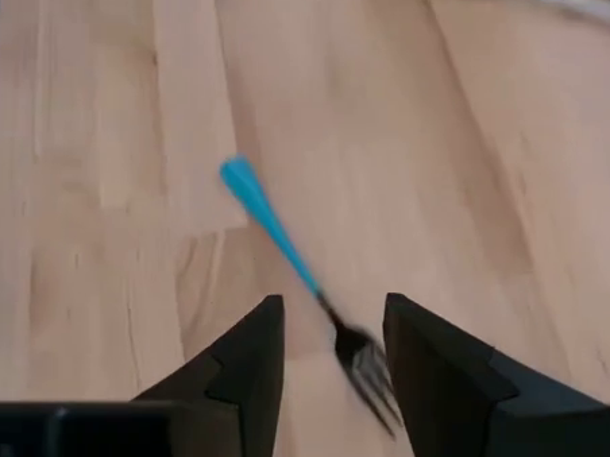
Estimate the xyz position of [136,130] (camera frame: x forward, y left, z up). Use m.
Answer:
(0.282, 0.109, 0.064)

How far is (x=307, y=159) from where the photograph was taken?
10.10 inches

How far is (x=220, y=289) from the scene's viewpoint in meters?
0.237

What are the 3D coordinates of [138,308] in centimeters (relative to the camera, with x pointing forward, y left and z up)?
(24.0, 9.2, -4.4)

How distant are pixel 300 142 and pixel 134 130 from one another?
11.0 centimetres

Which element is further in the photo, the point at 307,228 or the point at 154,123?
the point at 154,123

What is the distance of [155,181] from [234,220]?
0.059 meters

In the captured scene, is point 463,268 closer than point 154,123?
Yes

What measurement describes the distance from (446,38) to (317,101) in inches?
3.47

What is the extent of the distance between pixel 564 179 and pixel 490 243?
5.3 cm

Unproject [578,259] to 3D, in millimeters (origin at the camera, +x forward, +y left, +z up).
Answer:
(216, -134, -15)

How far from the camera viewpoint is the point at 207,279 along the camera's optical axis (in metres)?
0.240

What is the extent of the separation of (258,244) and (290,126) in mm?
77

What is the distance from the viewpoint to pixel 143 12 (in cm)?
31.7

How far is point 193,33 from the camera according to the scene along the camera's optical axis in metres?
0.304

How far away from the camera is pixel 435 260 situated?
22.6cm

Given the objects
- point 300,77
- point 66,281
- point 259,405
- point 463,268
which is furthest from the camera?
point 300,77

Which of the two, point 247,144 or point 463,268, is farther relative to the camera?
point 247,144

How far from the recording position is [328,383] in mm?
213

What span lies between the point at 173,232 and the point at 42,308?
0.286 ft

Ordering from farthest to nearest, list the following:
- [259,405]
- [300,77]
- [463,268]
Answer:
[300,77] → [463,268] → [259,405]

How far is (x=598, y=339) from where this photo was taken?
0.203m

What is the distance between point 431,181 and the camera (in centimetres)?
24.1
